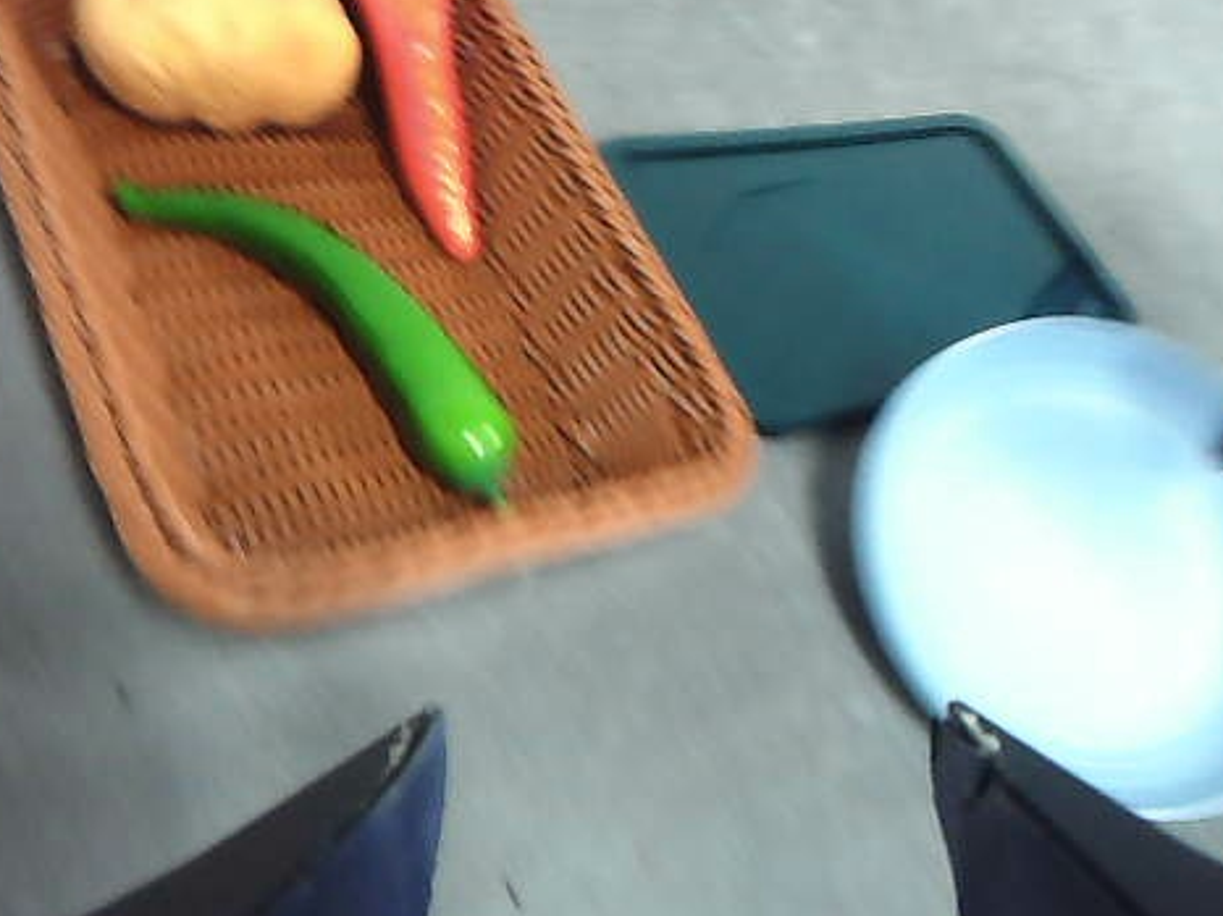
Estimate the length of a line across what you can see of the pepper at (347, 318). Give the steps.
Real span ≈ 14.4 cm
Endpoints: (194, 190), (512, 456)
Apparent span = √((512 − 194)² + (456 − 190)²) = 415 px
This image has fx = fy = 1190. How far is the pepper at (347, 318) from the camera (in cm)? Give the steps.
Depth = focal length × real span ÷ apparent span = 1190 × 14.4 ÷ 415 = 41.3 cm
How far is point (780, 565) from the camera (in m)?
0.452
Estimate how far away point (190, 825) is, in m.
0.323
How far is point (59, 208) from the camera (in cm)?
33.7
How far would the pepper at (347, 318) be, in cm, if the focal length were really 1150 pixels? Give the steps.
Depth = focal length × real span ÷ apparent span = 1150 × 14.4 ÷ 415 = 39.9 cm
